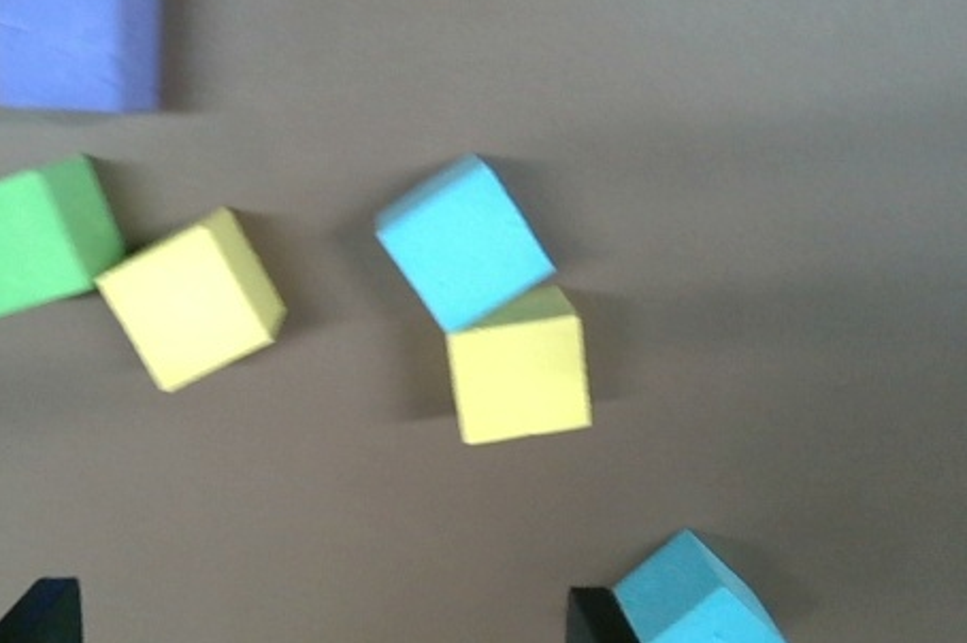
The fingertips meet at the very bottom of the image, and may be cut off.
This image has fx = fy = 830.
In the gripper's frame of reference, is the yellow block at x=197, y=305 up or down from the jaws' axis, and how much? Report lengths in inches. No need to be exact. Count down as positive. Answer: -2
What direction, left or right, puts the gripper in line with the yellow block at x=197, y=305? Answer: left
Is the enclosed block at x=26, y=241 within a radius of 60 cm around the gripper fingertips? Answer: yes
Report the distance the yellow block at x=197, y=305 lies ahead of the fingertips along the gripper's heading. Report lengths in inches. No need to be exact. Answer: 9
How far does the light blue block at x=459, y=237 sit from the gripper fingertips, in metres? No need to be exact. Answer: 0.24
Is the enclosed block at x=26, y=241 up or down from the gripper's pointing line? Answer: up
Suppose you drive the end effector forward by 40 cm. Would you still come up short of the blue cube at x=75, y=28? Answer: no
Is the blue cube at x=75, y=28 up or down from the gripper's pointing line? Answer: up
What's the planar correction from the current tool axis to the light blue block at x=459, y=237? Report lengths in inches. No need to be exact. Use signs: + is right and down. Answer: (2, -3)
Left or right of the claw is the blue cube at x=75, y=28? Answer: left
